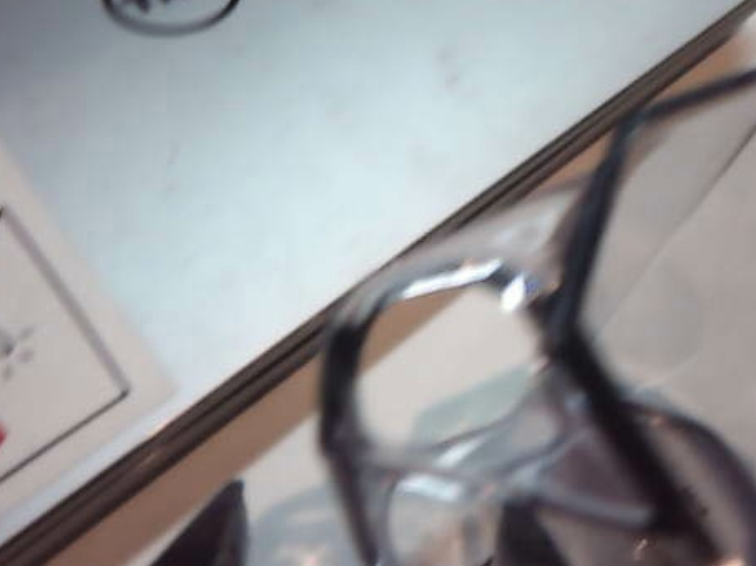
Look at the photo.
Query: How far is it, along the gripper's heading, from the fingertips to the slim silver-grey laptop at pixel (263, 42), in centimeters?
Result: 14.7
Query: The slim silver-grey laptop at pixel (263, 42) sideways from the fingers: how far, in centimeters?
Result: 4.5 left
